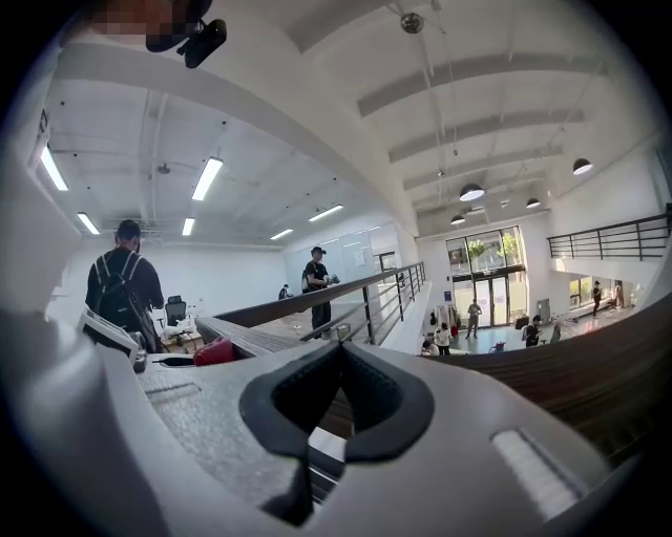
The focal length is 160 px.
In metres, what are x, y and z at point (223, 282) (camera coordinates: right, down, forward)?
(-3.946, 0.626, 4.595)

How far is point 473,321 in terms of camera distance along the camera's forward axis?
5.44m

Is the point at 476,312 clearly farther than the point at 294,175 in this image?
Yes

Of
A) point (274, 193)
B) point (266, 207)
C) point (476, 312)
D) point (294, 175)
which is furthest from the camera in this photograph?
point (476, 312)

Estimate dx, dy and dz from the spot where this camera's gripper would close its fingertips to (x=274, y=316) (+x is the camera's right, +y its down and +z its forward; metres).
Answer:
(-0.297, 0.187, 0.571)

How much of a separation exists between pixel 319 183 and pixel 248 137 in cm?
221.9

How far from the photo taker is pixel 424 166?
3614mm

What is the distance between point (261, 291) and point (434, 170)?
7.07 meters

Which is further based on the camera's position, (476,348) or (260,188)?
(476,348)

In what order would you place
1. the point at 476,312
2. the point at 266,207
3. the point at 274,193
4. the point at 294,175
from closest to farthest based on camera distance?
the point at 294,175
the point at 274,193
the point at 266,207
the point at 476,312

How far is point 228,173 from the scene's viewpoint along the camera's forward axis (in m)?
2.76

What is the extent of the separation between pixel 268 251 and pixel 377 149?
528.3 cm

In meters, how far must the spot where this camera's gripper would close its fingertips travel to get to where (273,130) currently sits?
1.31

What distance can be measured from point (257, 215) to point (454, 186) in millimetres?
6838

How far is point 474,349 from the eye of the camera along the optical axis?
431.8cm

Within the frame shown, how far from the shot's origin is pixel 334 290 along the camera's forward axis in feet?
3.47

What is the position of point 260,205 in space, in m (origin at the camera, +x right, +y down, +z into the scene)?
(-2.468, -1.833, 4.439)

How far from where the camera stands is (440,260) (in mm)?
6163

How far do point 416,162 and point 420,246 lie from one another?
3.96 metres

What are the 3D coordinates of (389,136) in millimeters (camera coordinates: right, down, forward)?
(1014, -2677, 2726)

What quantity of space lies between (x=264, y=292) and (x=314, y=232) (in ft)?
9.90

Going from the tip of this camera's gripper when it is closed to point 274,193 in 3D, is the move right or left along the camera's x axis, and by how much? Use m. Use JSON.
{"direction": "left", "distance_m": 1.857}

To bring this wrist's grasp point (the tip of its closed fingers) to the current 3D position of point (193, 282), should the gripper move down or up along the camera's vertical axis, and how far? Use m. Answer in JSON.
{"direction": "down", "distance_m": 0.522}

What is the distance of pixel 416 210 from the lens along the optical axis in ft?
19.56

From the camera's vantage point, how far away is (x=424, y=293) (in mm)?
4460

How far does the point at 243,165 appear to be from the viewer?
2.69 meters

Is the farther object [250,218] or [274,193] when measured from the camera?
[250,218]
